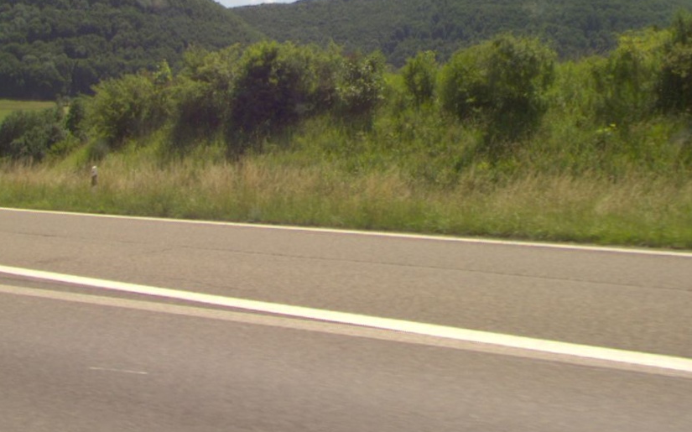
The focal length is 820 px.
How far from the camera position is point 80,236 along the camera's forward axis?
1332cm

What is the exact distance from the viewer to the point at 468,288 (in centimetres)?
879

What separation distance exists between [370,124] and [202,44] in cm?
912

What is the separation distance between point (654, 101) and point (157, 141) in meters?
18.6

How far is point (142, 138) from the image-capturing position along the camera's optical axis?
114ft

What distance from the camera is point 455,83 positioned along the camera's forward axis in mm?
29891

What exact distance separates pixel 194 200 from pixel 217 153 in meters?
14.2

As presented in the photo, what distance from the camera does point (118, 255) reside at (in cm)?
1078

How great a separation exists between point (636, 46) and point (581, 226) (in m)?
15.4

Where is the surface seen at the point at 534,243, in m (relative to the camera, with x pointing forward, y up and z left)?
(12.79, -0.36, -2.73)

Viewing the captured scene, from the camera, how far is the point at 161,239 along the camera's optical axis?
12.9 meters

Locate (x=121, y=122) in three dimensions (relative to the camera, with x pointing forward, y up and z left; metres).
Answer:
(36.83, 4.07, 10.38)

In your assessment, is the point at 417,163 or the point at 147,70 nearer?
the point at 417,163

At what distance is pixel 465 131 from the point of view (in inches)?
1085

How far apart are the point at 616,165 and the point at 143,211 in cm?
1386

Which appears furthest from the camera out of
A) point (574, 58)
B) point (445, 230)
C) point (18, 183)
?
point (574, 58)

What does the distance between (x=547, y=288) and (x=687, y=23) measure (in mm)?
20859

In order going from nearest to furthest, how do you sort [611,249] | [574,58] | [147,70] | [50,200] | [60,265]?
[60,265], [611,249], [50,200], [574,58], [147,70]

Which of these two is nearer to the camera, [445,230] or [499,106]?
[445,230]

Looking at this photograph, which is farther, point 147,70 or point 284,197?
point 147,70

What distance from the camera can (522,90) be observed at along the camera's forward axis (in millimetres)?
27740

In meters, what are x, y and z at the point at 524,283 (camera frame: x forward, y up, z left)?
(9.13, -0.66, -1.83)

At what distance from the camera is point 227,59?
3408cm
